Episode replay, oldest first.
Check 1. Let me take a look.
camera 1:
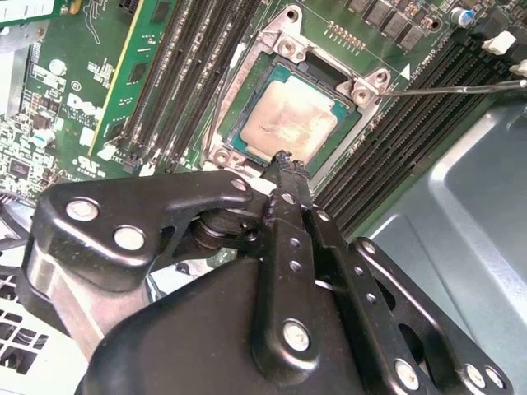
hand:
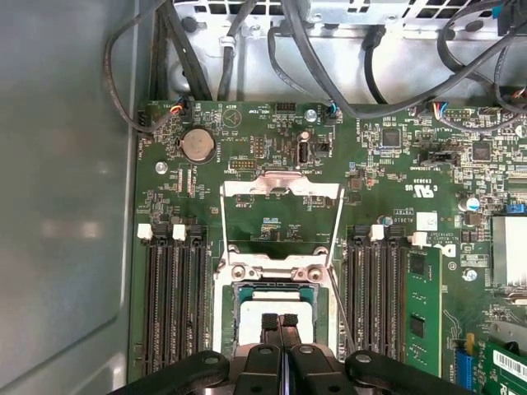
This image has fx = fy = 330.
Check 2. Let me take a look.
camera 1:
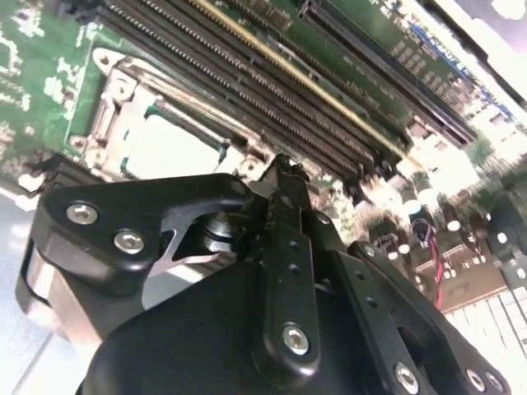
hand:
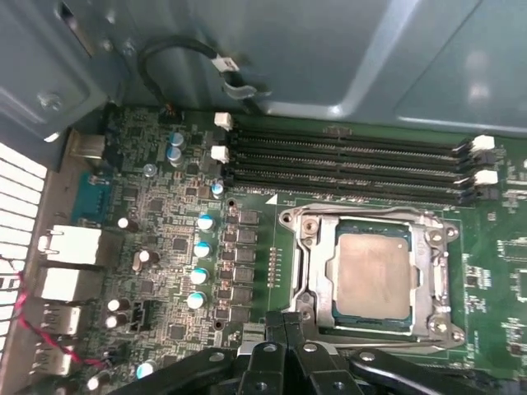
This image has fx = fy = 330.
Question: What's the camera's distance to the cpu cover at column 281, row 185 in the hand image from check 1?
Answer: The depth is 7.8 inches.

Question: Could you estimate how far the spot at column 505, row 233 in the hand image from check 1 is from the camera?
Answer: 7.6 inches from the camera.

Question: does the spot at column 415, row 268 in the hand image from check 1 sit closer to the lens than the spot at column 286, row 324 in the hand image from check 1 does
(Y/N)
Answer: N.

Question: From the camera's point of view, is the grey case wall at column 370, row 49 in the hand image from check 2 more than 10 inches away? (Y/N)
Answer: N.

